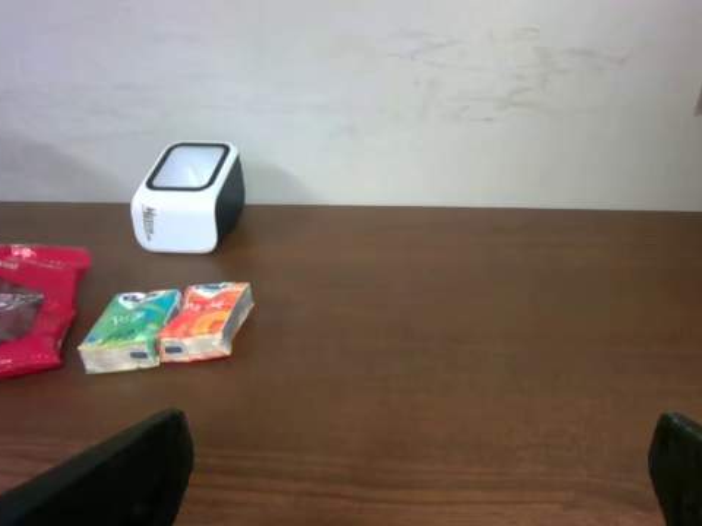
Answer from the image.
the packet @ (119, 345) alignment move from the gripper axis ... left by 21.8 centimeters, down by 12.6 centimeters
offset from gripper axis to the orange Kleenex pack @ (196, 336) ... left by 16.5 centimeters, down by 12.5 centimeters
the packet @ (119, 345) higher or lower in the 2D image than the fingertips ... higher
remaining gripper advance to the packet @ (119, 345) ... 21.1 centimeters
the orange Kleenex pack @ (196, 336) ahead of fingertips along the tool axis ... 22.2 centimeters
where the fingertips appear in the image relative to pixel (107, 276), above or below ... below
